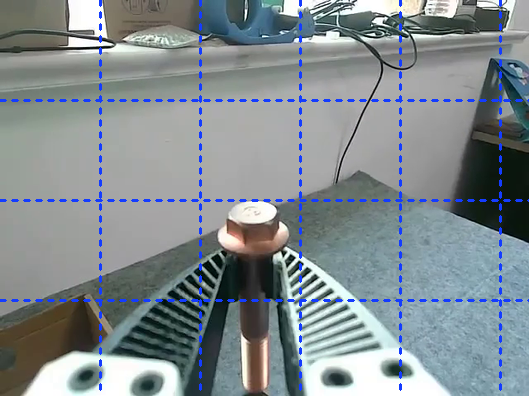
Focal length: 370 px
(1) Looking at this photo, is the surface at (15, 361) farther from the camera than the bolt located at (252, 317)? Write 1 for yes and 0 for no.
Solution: 1
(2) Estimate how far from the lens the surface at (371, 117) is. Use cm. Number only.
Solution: 68.2
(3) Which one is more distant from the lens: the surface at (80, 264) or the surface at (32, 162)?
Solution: surface at (80, 264)
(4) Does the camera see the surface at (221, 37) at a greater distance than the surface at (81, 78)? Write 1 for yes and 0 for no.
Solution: 1
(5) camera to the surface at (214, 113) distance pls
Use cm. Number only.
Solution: 47.6
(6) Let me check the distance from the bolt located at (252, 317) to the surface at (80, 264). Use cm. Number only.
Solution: 40.1
